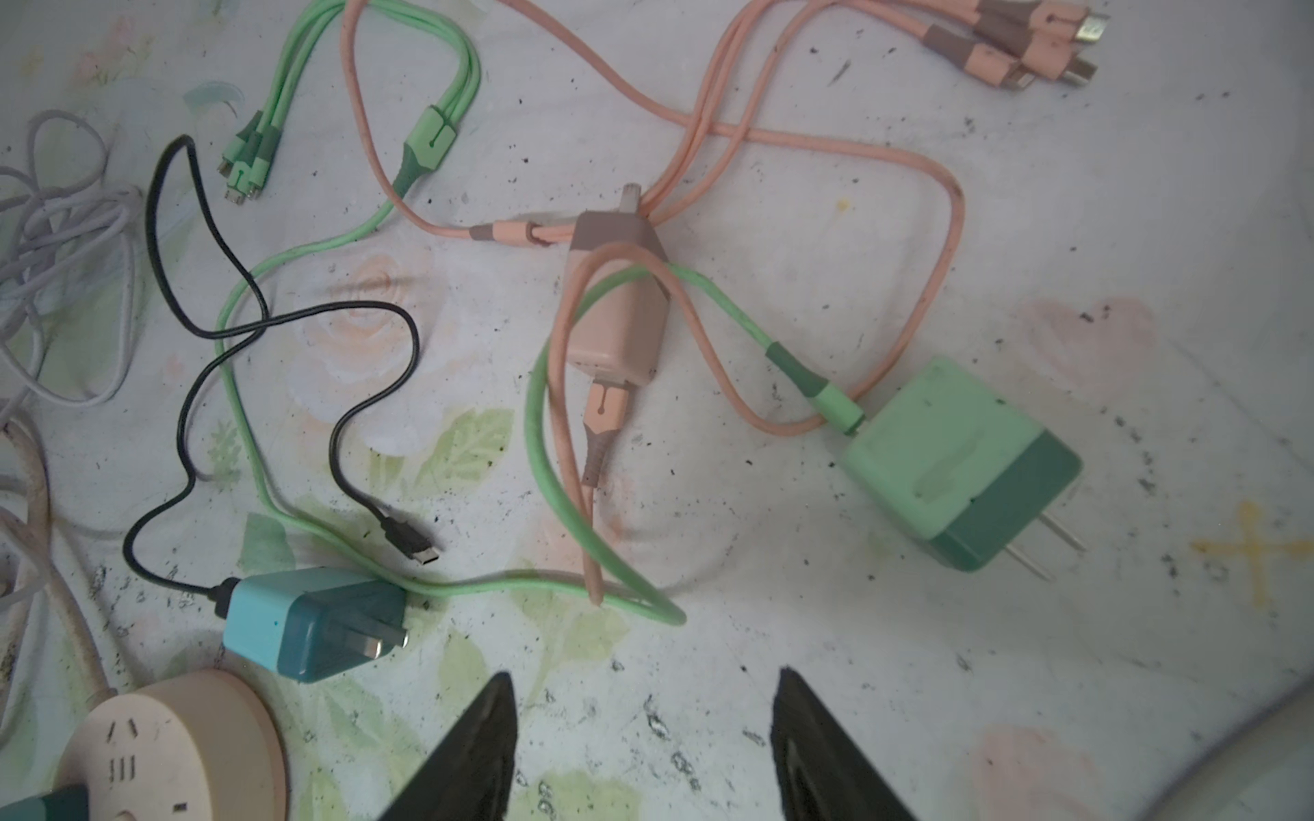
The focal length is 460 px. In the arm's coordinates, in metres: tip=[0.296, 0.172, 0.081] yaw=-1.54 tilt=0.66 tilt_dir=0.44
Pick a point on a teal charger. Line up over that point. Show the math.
Teal charger: pixel (317, 620)
Where the gripper would land: (699, 612)
Offset right in the image ≈ -0.126 m
Offset up in the image ≈ 0.000 m
Image right, in the arm's axes = (cos(yaw), sin(yaw)) = (cos(-1.54), sin(-1.54)) = (0.031, -1.000)
Image up, in the arm's axes = (-sin(yaw), cos(yaw)) = (1.000, 0.031)
Move = offset right * image right + offset up * image up = -0.126 * (0.031, -1.000) + 0.000 * (1.000, 0.031) = (-0.004, 0.126) m
Target = tip + move = (0.296, 0.172) + (-0.004, 0.126) = (0.292, 0.298) m
Length of the move = sqrt((-0.004)^2 + 0.126^2) = 0.126 m
Lined up before moving (within 0.02 m)? 0.126 >= 0.02, so no
